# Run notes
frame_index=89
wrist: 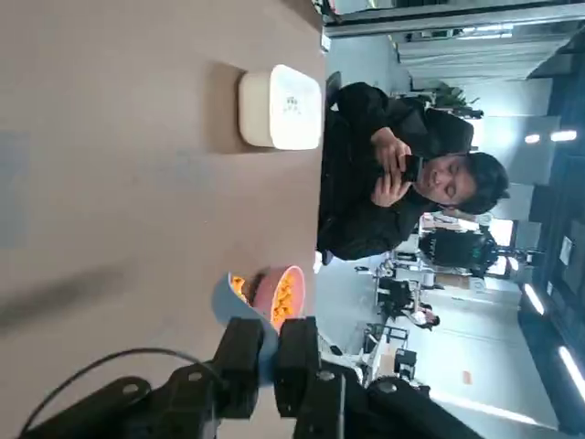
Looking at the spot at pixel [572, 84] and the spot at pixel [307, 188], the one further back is the spot at pixel [572, 84].
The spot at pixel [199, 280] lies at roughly 48.2 centimeters from the camera.
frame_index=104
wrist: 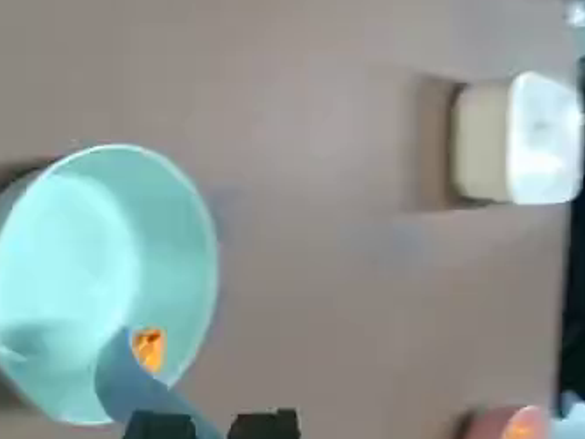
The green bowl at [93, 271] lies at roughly 32.9 centimeters from the camera.
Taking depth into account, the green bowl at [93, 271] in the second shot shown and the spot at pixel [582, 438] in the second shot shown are 431.5 centimeters apart.
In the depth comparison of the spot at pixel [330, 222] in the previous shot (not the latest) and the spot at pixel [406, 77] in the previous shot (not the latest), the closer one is the spot at pixel [330, 222] in the previous shot (not the latest).
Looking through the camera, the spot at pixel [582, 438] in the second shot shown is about 404.6 centimeters away.
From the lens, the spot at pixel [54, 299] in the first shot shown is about 29.9 centimeters away.
